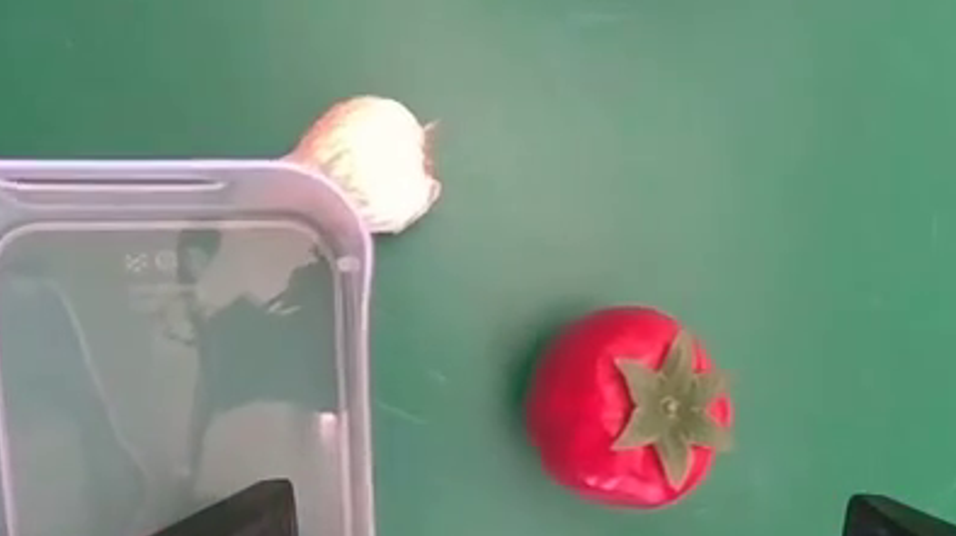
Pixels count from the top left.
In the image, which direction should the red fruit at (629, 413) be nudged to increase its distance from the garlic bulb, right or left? Right.
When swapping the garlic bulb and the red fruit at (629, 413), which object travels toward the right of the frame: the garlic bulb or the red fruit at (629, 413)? The garlic bulb.
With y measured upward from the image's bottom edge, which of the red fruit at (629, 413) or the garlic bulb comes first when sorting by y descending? The garlic bulb.
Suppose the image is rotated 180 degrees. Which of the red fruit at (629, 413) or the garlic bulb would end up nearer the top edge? The red fruit.
